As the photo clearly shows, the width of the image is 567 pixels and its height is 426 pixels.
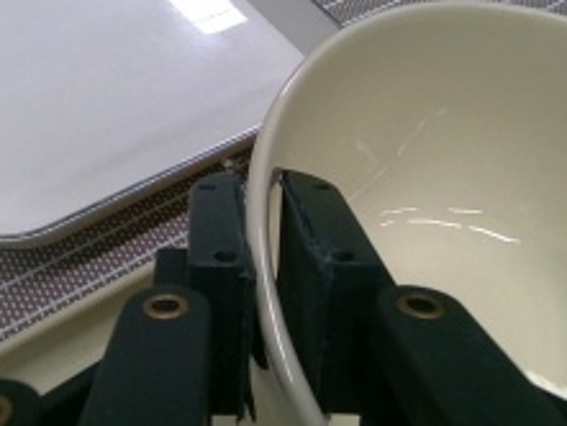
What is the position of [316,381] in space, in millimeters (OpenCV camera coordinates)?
(4, 23, 77)

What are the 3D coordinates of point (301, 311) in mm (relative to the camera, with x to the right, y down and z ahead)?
(2, 14, 82)

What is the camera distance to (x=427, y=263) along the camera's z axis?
15.6 cm

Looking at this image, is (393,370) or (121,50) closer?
(393,370)

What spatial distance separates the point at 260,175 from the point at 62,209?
0.098 meters

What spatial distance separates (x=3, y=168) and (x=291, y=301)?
0.129m

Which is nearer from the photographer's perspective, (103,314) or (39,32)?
(103,314)

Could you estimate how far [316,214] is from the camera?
0.087m

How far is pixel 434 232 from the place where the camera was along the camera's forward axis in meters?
0.155

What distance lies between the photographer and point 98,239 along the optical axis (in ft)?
0.539

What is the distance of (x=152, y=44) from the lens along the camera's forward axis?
0.698 ft

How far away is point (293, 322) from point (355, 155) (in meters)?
0.061

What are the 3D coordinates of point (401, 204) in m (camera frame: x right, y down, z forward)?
(0.031, -0.003, 0.155)

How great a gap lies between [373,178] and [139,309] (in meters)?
0.093

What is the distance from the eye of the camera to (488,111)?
0.135 meters

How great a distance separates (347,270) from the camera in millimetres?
74

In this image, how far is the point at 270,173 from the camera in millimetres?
95

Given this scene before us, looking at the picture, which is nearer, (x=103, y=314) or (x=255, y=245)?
(x=255, y=245)

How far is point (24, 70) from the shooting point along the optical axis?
0.647 ft

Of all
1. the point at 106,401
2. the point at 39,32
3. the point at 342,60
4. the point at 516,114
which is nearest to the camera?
the point at 106,401

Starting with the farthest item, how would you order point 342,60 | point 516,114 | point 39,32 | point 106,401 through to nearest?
point 39,32 → point 516,114 → point 342,60 → point 106,401

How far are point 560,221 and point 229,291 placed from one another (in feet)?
0.321

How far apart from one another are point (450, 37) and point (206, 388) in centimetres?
9.5
